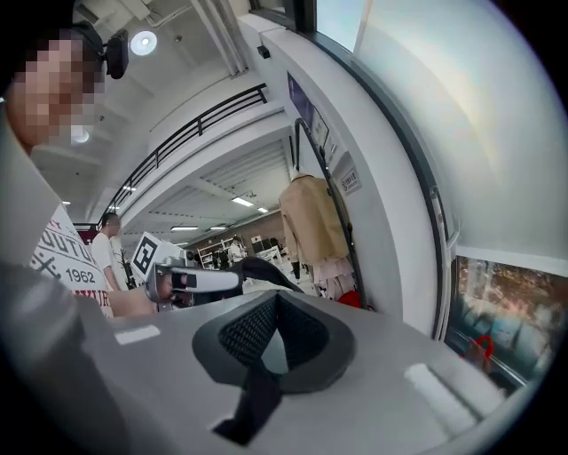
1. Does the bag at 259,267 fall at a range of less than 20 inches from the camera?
Yes
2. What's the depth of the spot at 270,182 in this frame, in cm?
406.5 centimetres
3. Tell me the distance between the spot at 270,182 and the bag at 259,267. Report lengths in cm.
411.8 centimetres
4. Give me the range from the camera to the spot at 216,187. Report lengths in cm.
313.6 centimetres
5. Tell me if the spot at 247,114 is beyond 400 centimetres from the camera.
No
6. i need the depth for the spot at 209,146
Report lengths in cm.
177.8 centimetres
